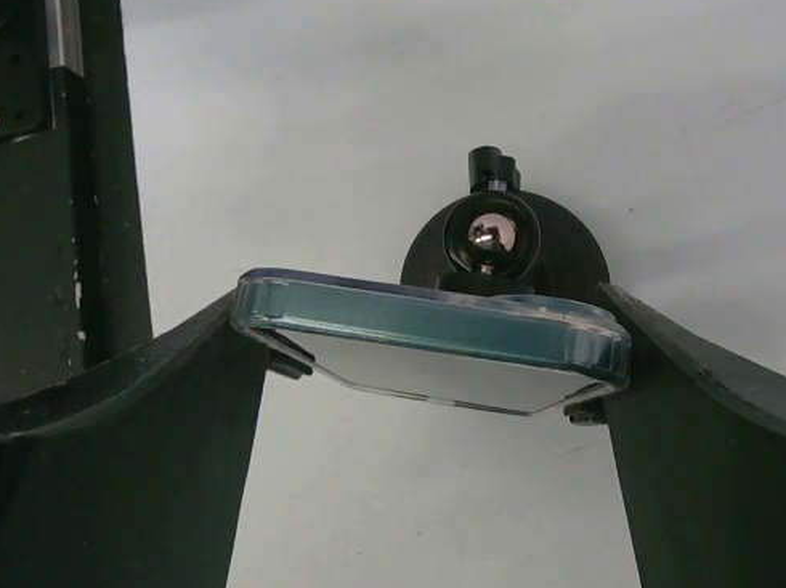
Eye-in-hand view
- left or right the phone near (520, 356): Right
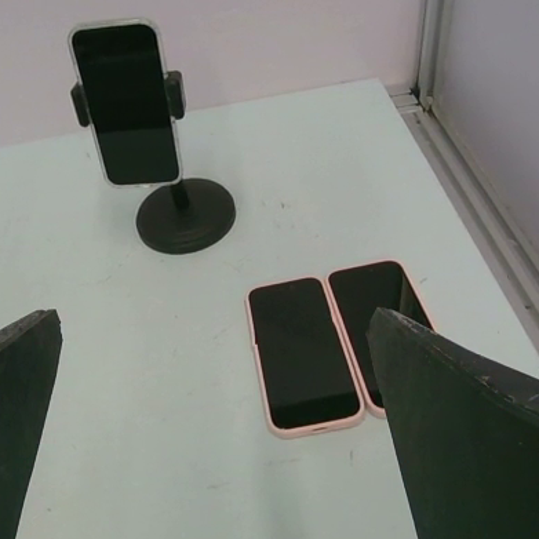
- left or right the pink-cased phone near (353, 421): Right
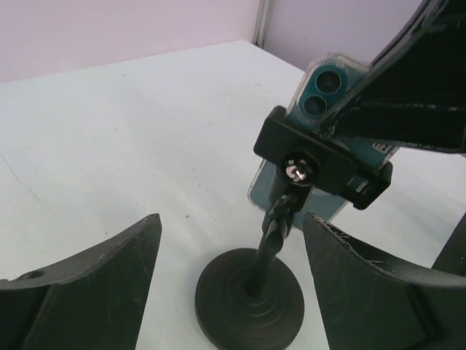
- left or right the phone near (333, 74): Right
